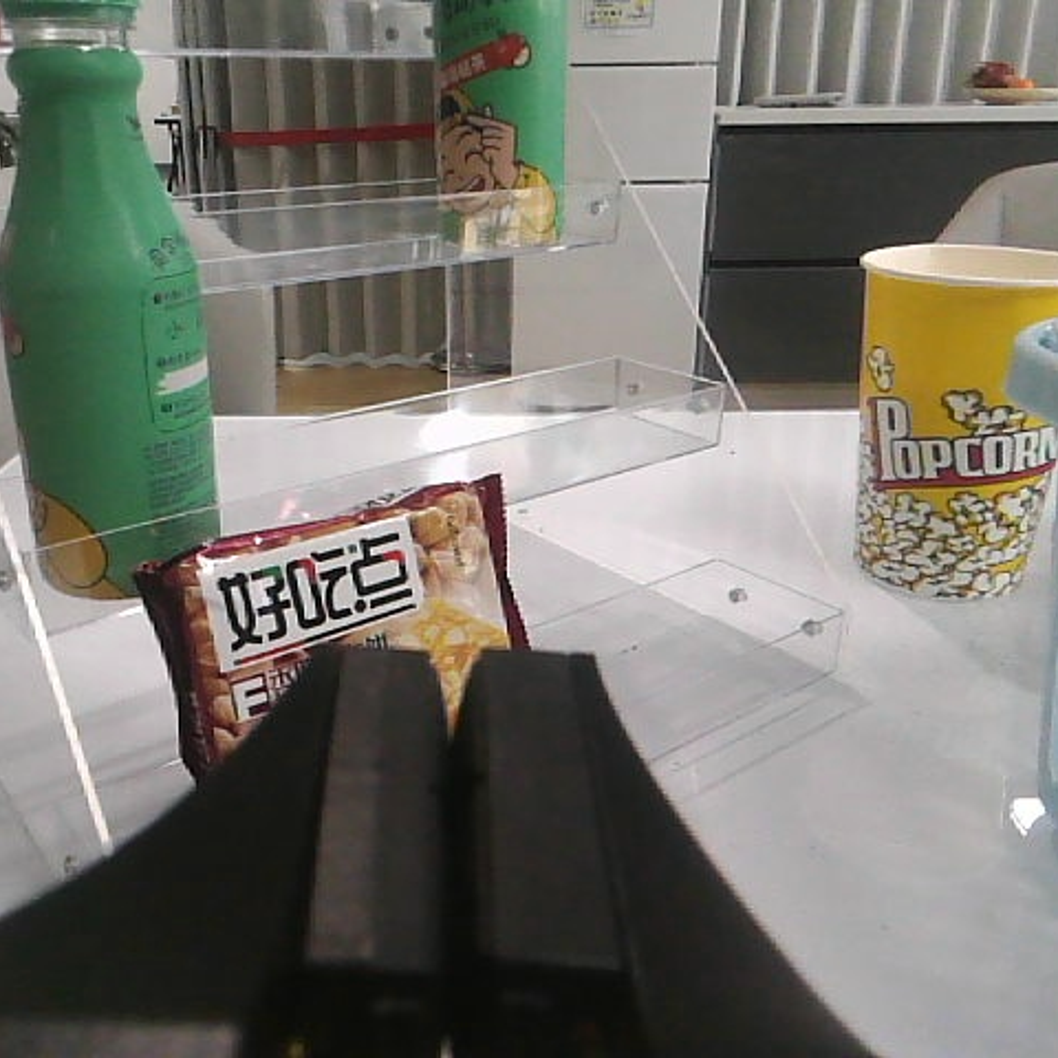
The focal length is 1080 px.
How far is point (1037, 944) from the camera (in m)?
0.358
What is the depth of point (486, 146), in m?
0.523
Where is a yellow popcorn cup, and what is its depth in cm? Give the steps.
Location: (955, 461)
Endpoints: (972, 597), (989, 247)
Apparent size = sqrt((989 - 972)^2 + (597 - 247)^2) = 350 px
Physical size ≈ 19.4 cm
Distance from the camera = focal length * physical size / apparent size = 1080 * 19.4 / 350 = 59.9 cm
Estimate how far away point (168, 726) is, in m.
0.489
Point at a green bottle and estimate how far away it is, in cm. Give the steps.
Location: (93, 270)
Endpoints: (1, 307), (198, 280)
Apparent size = sqrt((198 - 1)^2 + (307 - 280)^2) = 199 px
Physical size ≈ 6.3 cm
Distance from the camera = focal length * physical size / apparent size = 1080 * 6.3 / 199 = 34.2 cm
